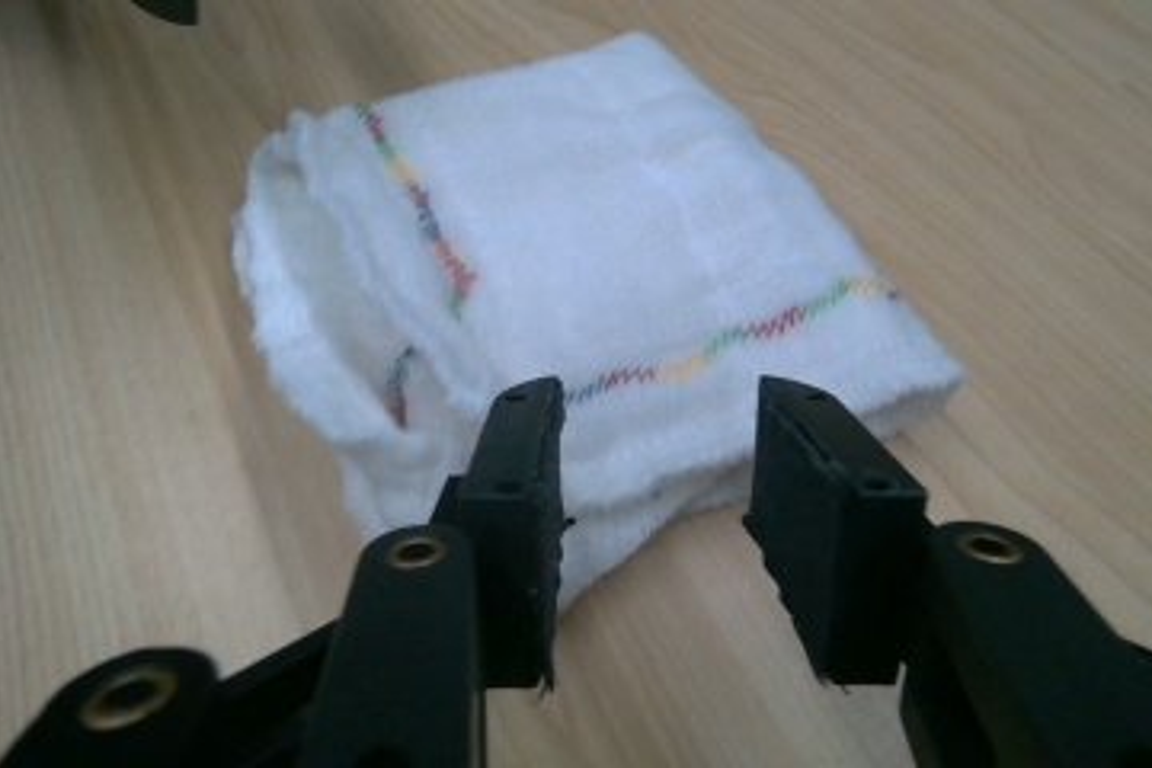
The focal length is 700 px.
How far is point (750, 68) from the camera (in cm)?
25.5
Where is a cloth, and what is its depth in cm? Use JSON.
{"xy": [539, 219], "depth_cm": 16.8}
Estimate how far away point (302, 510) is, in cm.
15.5
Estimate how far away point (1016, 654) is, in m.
0.054
